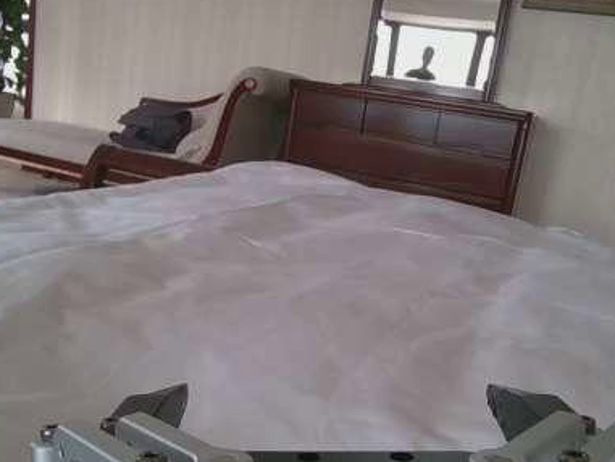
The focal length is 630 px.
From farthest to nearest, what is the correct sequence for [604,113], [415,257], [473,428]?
1. [604,113]
2. [415,257]
3. [473,428]

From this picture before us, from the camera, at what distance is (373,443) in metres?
0.389

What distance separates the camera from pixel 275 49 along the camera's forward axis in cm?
367.6

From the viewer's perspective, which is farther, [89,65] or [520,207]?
[89,65]

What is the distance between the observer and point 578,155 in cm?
316.2

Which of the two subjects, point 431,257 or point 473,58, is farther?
point 473,58

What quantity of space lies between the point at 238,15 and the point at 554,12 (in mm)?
1740

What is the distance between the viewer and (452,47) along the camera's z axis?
10.734ft

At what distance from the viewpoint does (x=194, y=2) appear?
12.542 feet

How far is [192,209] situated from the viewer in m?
0.885

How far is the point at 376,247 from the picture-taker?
85.0 cm

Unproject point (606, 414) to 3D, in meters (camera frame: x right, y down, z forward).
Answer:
(0.217, 0.133, 0.451)

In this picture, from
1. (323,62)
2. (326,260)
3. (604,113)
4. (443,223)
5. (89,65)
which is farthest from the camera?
(89,65)

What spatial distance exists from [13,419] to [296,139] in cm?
288.2

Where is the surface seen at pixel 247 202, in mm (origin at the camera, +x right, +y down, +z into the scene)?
(-93, -43, 989)

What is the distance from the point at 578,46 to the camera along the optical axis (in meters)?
3.097

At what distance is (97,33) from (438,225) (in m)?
3.645

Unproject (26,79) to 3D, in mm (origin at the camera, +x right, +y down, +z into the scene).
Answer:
(-1931, -1037, 4367)

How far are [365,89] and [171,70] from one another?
4.831 ft

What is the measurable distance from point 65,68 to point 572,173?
126.91 inches

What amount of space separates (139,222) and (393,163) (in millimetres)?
2322

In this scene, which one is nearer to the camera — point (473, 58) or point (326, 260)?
point (326, 260)

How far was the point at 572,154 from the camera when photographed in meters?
3.174
